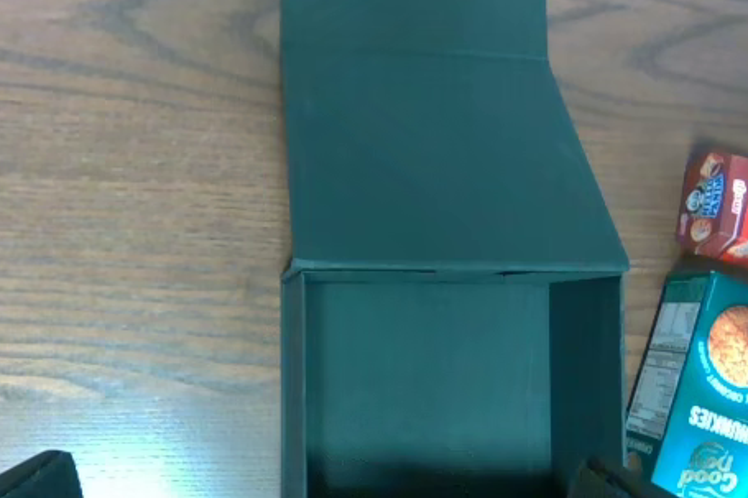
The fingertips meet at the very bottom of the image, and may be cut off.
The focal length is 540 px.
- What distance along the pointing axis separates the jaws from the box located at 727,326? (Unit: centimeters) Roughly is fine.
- approx. 25 cm
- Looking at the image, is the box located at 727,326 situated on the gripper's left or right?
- right
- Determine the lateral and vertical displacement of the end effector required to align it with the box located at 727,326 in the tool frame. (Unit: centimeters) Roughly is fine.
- right by 28 cm / down by 11 cm
